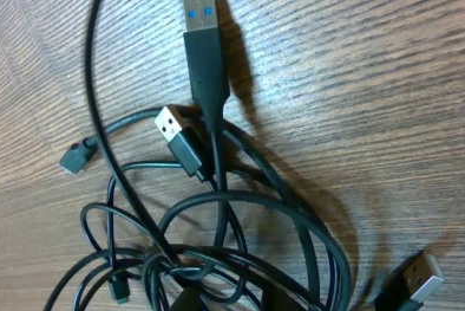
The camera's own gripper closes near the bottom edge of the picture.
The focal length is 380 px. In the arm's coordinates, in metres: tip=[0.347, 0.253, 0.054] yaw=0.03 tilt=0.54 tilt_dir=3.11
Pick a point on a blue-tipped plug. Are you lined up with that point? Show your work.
Blue-tipped plug: at (202, 12)
Spot straight below the gripper: (324, 200)
Error right in the image ≈ -0.050 m
Error up in the image ≈ 0.067 m
Image right, in the arm's axes = (cos(yaw), sin(yaw)) = (cos(0.03), sin(0.03)) = (1.000, 0.030)
Image up, in the arm's axes = (-sin(yaw), cos(yaw)) = (-0.030, 1.000)
Move = error right × image right + error up × image up = -0.050 × (1.000, 0.030) + 0.067 × (-0.030, 1.000) = (-0.052, 0.066) m
New position = tip + move = (0.347, 0.253) + (-0.052, 0.066) = (0.295, 0.319) m
Length of the move = √((-0.052)² + 0.066²) = 0.084 m
Lined up (within 0.02 m)? 0.084 ≥ 0.02, so no
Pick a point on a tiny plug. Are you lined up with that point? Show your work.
Tiny plug: at (74, 160)
Spot straight below the gripper: (324, 200)
Error right in the image ≈ -0.141 m
Error up in the image ≈ -0.012 m (as if seen from straight overhead; perspective puts the point's pixel above the landing spot)
Image right, in the arm's axes = (cos(yaw), sin(yaw)) = (cos(0.03), sin(0.03)) = (1.000, 0.030)
Image up, in the arm's axes = (-sin(yaw), cos(yaw)) = (-0.030, 1.000)
Move = error right × image right + error up × image up = -0.141 × (1.000, 0.030) + (-0.012) × (-0.030, 1.000) = (-0.141, -0.016) m
New position = tip + move = (0.347, 0.253) + (-0.141, -0.016) = (0.206, 0.237) m
Length of the move = √((-0.141)² + (-0.016)²) = 0.142 m
Lined up (within 0.02 m)? 0.142 ≥ 0.02, so no
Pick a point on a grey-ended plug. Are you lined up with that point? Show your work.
Grey-ended plug: at (417, 282)
Spot straight below the gripper: (324, 200)
Error right in the image ≈ 0.036 m
Error up in the image ≈ -0.019 m
Image right, in the arm's axes = (cos(yaw), sin(yaw)) = (cos(0.03), sin(0.03)) = (1.000, 0.030)
Image up, in the arm's axes = (-sin(yaw), cos(yaw)) = (-0.030, 1.000)
Move = error right × image right + error up × image up = 0.036 × (1.000, 0.030) + (-0.019) × (-0.030, 1.000) = (0.037, -0.018) m
New position = tip + move = (0.347, 0.253) + (0.037, -0.018) = (0.384, 0.235) m
Length of the move = √(0.037² + (-0.018)²) = 0.041 m
Lined up (within 0.02 m)? 0.041 ≥ 0.02, so no
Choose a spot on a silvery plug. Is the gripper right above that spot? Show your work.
Silvery plug: at (171, 124)
Spot straight below the gripper: (324, 200)
Error right in the image ≈ -0.061 m
Error up in the image ≈ 0.024 m
Image right, in the arm's axes = (cos(yaw), sin(yaw)) = (cos(0.03), sin(0.03)) = (1.000, 0.030)
Image up, in the arm's axes = (-sin(yaw), cos(yaw)) = (-0.030, 1.000)
Move = error right × image right + error up × image up = -0.061 × (1.000, 0.030) + 0.024 × (-0.030, 1.000) = (-0.062, 0.022) m
New position = tip + move = (0.347, 0.253) + (-0.062, 0.022) = (0.285, 0.275) m
Length of the move = √((-0.062)² + 0.022²) = 0.066 m
Lined up (within 0.02 m)? 0.066 ≥ 0.02, so no
